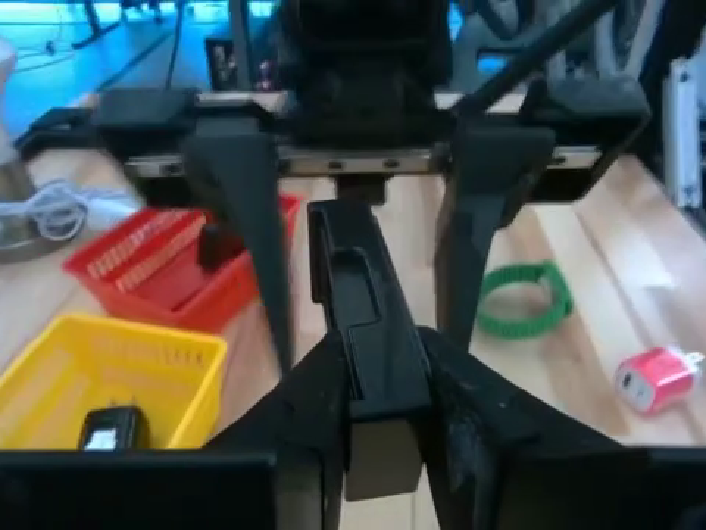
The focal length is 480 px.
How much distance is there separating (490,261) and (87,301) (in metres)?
0.34

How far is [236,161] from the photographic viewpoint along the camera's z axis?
14.9 centimetres

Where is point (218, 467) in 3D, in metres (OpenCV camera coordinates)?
(-0.010, 0.015, 0.034)

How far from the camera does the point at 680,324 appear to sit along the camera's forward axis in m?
0.35

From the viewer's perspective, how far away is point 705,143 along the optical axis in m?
0.54

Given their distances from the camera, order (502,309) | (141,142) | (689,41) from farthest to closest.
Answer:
(689,41)
(502,309)
(141,142)

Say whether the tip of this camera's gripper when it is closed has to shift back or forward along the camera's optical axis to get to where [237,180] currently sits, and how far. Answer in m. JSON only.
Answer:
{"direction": "forward", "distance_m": 0.041}

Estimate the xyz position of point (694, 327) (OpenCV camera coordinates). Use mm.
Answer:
(249, 46, 352)

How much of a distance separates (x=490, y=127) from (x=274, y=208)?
0.239 feet

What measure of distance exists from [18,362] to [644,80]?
60.7 centimetres

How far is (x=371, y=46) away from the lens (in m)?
0.16

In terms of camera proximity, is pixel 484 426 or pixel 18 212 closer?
pixel 484 426

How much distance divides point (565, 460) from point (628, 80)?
0.15 metres

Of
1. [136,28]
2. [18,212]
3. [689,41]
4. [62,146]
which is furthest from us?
[136,28]

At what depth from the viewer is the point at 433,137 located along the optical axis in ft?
0.56

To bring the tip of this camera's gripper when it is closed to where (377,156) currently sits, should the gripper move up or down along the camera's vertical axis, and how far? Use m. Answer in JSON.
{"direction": "up", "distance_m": 0.059}

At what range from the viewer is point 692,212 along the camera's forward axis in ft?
1.53

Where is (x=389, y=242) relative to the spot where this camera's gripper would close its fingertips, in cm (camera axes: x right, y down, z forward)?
(2.6, -4.1, 32.5)

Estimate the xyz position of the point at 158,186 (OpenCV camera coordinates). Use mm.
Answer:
(-74, -30, 179)

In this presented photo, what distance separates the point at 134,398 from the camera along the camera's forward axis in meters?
0.30

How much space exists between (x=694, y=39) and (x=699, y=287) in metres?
0.26

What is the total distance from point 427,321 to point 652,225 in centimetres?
25.4

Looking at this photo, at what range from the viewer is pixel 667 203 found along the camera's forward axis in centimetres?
47.8

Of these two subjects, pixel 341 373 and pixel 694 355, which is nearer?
pixel 341 373

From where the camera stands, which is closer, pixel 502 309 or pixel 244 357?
pixel 244 357

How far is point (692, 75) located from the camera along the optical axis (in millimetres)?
487

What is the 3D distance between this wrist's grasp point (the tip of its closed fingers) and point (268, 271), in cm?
5.4
